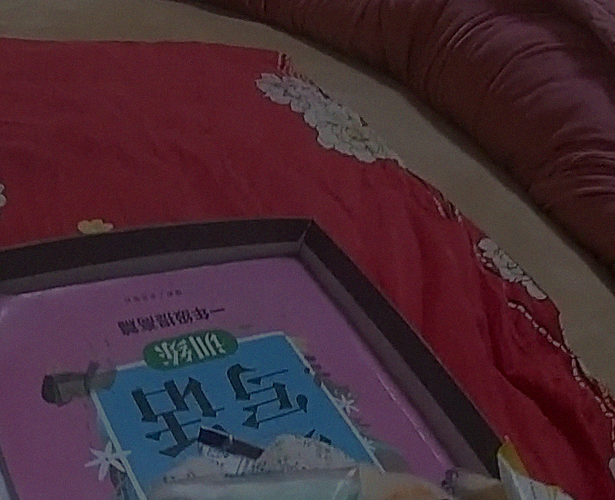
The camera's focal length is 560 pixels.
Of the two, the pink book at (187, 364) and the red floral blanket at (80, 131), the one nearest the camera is the pink book.
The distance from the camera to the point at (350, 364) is 30.4 centimetres.
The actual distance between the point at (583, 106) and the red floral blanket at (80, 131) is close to 55.4 centimetres.
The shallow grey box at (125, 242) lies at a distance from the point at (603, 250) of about 53.1 centimetres.
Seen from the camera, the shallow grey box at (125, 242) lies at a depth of 29.1 centimetres.
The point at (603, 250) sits 58.6 centimetres from the camera.
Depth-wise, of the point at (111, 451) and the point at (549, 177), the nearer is the point at (111, 451).
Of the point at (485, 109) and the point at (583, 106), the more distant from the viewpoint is the point at (485, 109).
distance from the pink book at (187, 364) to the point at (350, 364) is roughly 9.3 centimetres
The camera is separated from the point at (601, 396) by 37.2 centimetres.
